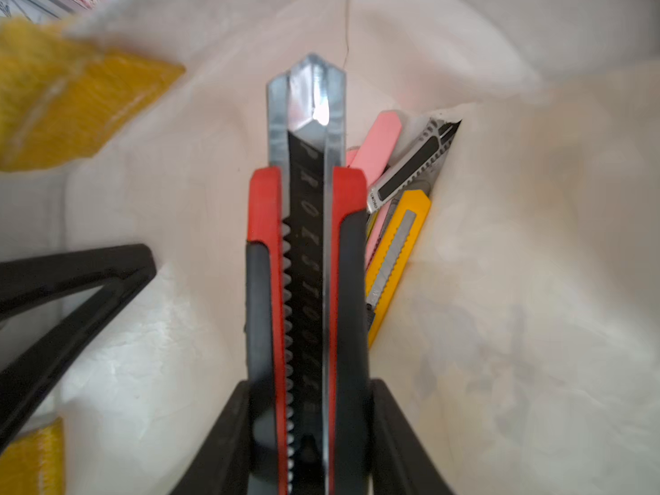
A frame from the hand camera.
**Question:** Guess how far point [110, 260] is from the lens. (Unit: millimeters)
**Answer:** About 93 mm.

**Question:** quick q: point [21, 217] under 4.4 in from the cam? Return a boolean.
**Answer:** True

